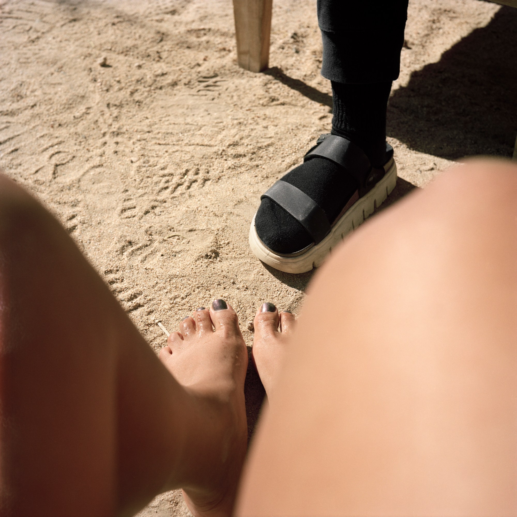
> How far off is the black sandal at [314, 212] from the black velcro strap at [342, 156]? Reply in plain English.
It comes to 9.6 cm.
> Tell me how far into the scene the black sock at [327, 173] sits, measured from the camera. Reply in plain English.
Roughly 85.4 cm.
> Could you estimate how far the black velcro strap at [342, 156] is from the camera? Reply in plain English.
Close to 85.9 cm.
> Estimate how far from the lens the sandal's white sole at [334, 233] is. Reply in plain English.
The depth is 85.5 cm.
